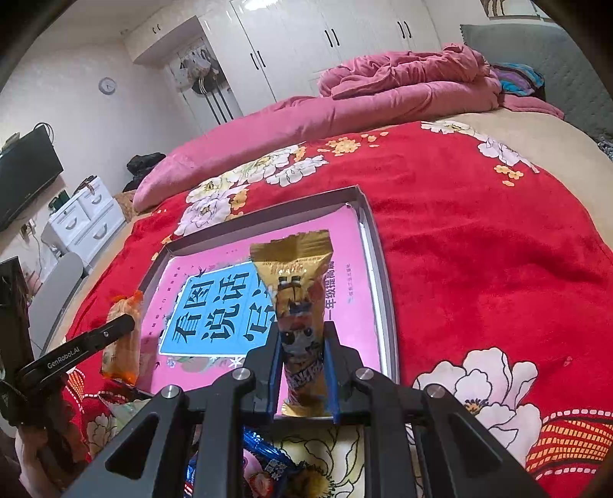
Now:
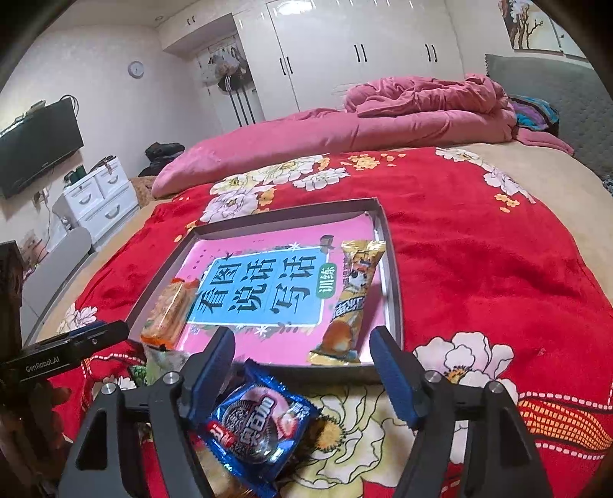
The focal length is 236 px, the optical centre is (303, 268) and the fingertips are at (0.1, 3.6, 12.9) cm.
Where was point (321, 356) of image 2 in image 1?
[293, 407]
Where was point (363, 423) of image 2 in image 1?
[354, 474]
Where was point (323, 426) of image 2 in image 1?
[309, 477]
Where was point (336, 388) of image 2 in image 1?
[323, 432]
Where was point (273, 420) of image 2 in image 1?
[245, 480]
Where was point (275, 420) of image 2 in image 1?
[248, 480]
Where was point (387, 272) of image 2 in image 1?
[377, 276]
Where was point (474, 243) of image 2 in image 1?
[480, 228]
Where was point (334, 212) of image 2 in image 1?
[311, 208]
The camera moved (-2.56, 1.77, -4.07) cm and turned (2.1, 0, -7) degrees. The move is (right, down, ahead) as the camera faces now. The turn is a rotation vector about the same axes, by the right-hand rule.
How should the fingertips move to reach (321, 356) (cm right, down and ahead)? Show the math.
Same point in image 1: (293, 407)
Lens distortion: too large to triangulate
Depth by eye ~ 16.7 cm
Right of the camera ~ 1.3 cm
Down from the camera ~ 6.6 cm
Offset = (right, down, depth) - fingertips = (1.3, 6.6, 16.7) - (0.1, 3.6, 12.9) = (1.2, 3.0, 3.8) cm
Would closing now pinch that exact spot? no
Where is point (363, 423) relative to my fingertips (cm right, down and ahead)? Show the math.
Same point in image 1: (354, 474)
Lens distortion: too large to triangulate
Depth by eye ~ 12.9 cm
Right of the camera ~ 4.0 cm
Down from the camera ~ 10.3 cm
Offset = (right, down, depth) - fingertips = (4.0, 10.3, 12.9) - (0.1, 3.6, 12.9) = (3.9, 6.7, 0.0) cm
Would closing now pinch that exact spot? no
